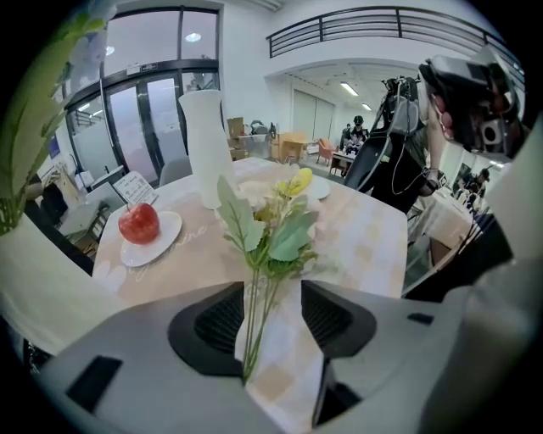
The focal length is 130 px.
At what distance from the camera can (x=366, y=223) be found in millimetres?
247

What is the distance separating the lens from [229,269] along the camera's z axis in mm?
172

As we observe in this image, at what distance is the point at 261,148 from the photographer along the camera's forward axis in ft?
11.129

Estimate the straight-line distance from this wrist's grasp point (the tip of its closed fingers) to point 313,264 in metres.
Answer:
0.079

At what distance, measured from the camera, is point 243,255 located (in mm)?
190

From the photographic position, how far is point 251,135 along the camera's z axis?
267.3 cm

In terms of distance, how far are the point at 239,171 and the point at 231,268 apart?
396mm

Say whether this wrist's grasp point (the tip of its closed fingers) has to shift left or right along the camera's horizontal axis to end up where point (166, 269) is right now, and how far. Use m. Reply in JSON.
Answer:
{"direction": "left", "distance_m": 0.180}

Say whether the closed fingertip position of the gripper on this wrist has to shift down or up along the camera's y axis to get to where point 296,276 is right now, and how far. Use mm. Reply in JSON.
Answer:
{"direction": "down", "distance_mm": 27}

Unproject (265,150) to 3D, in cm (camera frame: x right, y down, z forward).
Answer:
(-22.4, -200.9, 352.7)

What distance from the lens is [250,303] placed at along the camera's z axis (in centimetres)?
13.2

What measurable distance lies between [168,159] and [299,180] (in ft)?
11.402

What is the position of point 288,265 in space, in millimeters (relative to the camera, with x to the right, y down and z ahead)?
(18, 58, 149)

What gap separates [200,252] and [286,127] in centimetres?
481.0

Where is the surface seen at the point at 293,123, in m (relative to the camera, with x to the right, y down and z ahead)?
(0.728, -3.386, 3.919)

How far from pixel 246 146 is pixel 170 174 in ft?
8.638

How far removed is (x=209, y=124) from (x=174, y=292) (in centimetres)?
27.9

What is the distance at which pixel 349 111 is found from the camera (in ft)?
13.980

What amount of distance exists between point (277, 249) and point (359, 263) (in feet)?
0.470

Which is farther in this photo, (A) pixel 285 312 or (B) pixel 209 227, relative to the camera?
(B) pixel 209 227

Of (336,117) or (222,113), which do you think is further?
(336,117)

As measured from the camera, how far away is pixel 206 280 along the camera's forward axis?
15.6 centimetres

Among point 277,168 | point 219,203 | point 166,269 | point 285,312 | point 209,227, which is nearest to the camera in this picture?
point 285,312

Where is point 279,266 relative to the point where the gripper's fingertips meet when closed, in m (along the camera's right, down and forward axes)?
(-0.001, 0.004, 0.036)

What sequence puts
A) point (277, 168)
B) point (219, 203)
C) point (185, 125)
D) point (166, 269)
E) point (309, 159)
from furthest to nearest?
point (309, 159) → point (185, 125) → point (277, 168) → point (219, 203) → point (166, 269)

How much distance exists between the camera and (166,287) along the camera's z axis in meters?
0.139

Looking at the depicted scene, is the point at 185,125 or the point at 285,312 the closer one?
the point at 285,312
